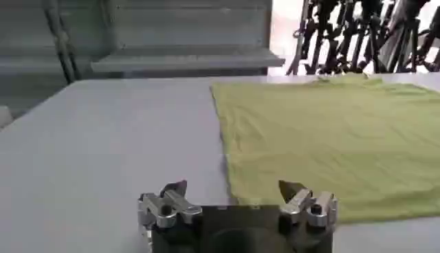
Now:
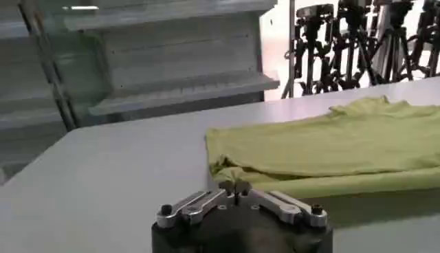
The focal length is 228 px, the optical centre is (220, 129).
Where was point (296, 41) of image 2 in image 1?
[307, 21]
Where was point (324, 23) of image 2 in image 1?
[338, 4]
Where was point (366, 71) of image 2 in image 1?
[371, 60]
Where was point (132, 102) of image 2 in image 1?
[135, 63]
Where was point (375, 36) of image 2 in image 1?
[388, 26]
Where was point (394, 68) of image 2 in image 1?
[400, 61]
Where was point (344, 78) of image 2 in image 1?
[349, 65]
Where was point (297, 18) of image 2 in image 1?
out of view
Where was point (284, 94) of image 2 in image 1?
[287, 73]
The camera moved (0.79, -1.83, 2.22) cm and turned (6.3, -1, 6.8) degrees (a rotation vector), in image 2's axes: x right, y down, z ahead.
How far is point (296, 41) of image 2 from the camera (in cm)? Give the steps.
In image 1: (307, 21)
Lens distortion: small
With the camera's turn undone = (307, 21) rotated by (-6.3, 1, -6.8) degrees = (296, 40)
Shift in y = 40 - 41 = -1 px, too small to triangulate
Depth ≈ 129.0 cm
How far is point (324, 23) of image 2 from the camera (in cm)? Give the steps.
In image 1: (338, 4)
Lens distortion: small
With the camera's turn undone = (338, 4) rotated by (-6.3, 1, -6.8) degrees = (323, 22)
Shift in x = 323 - 324 = -1 px, too small to triangulate
Depth ≈ 115.5 cm
